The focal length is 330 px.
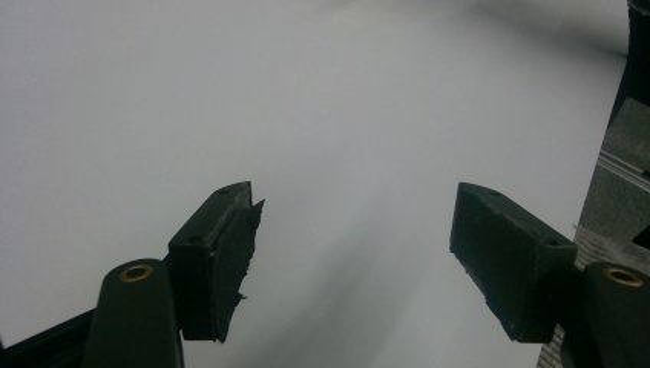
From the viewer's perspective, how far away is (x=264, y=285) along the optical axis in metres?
0.169

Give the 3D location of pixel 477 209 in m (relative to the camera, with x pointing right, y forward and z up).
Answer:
(0.041, 0.090, -0.007)

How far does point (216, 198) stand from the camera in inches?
3.55

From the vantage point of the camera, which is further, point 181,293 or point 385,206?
point 385,206

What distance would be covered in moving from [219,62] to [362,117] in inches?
4.79

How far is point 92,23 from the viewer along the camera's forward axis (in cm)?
27.0

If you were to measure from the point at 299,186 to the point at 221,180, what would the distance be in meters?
0.047

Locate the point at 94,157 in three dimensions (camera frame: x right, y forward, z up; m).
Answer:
(-0.139, 0.199, 0.016)

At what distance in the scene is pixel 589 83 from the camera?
31.3 centimetres

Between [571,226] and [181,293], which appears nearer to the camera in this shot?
[181,293]

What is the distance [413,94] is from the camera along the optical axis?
27.0cm

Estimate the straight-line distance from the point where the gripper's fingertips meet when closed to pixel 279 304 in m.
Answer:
0.080

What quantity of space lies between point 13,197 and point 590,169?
1.228 feet

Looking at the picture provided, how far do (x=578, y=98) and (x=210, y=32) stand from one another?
1.082 feet

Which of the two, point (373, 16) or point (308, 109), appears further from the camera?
point (373, 16)

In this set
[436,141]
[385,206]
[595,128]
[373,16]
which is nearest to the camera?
[385,206]

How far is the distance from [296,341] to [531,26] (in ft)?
1.312

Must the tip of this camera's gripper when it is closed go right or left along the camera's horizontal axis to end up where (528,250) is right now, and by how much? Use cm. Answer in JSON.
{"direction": "right", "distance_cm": 3.4}

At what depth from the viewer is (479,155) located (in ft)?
0.789

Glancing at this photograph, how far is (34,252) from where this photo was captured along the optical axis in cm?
16.4

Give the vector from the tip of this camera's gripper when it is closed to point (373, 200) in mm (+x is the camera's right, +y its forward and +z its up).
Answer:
(20, 94, -2)

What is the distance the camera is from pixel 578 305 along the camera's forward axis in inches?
2.57

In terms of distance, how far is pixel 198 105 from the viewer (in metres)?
0.234

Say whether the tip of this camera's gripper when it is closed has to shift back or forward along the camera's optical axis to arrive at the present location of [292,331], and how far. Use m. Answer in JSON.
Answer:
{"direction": "forward", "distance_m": 0.045}

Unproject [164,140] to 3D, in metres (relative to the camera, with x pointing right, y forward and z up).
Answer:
(-0.103, 0.213, 0.028)

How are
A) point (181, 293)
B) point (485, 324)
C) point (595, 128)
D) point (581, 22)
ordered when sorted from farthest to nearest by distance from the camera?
1. point (581, 22)
2. point (595, 128)
3. point (485, 324)
4. point (181, 293)

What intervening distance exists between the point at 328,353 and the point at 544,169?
0.201 metres
